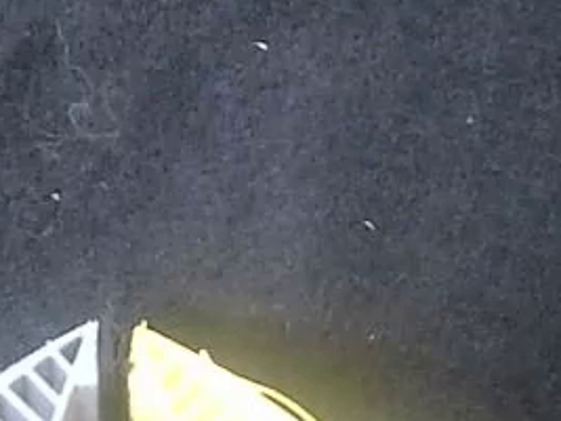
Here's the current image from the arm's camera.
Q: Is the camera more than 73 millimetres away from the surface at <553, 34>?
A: yep
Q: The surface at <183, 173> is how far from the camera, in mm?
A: around 135 millimetres
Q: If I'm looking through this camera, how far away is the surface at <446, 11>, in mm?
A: around 138 millimetres
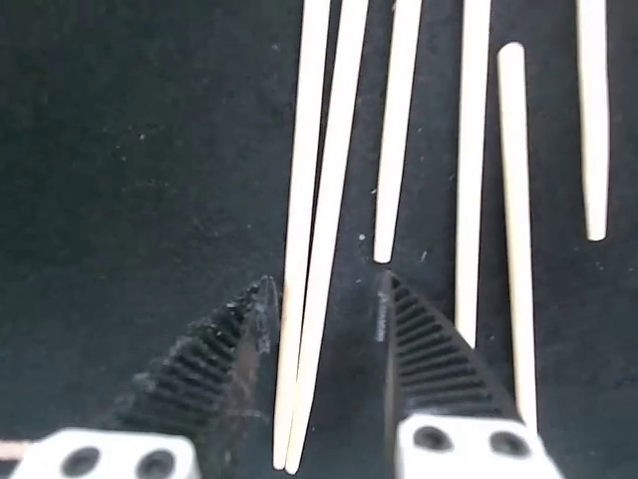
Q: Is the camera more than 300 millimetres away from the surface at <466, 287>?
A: nope
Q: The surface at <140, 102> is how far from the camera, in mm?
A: around 115 millimetres
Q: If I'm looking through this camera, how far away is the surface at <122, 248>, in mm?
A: around 125 millimetres
